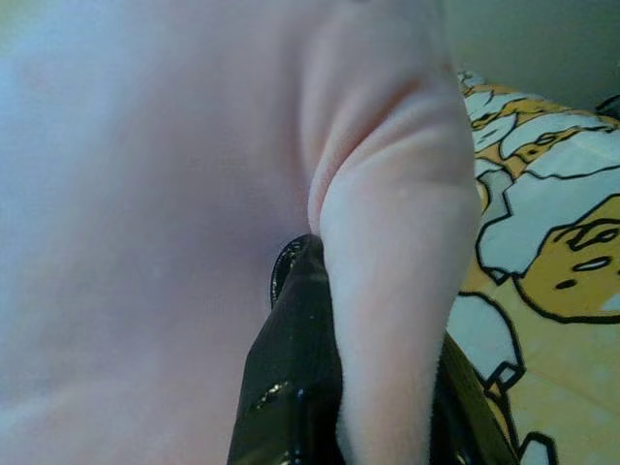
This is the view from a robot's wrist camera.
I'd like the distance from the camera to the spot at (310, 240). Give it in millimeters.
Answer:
From the lens, the spot at (310, 240) is about 75 mm away.
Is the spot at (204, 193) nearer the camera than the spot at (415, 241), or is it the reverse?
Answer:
Of the spot at (204, 193) and the spot at (415, 241), the lower depth value goes to the spot at (415, 241).
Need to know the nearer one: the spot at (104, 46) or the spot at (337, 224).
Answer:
Looking at the spot at (104, 46) and the spot at (337, 224), what sits nearer the lens is the spot at (337, 224).
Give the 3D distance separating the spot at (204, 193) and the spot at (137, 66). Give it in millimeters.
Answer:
The spot at (137, 66) lies at a distance from the spot at (204, 193) of about 36 mm.
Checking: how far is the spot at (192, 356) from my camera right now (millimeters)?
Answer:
The distance from the camera to the spot at (192, 356) is 102 mm.
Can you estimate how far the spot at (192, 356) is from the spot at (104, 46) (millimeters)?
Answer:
Taking depth into account, the spot at (104, 46) and the spot at (192, 356) are 83 mm apart.
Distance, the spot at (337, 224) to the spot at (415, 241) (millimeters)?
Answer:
The distance from the spot at (337, 224) to the spot at (415, 241) is 14 mm.
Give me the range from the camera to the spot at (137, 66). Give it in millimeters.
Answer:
The spot at (137, 66) is at a depth of 98 mm.
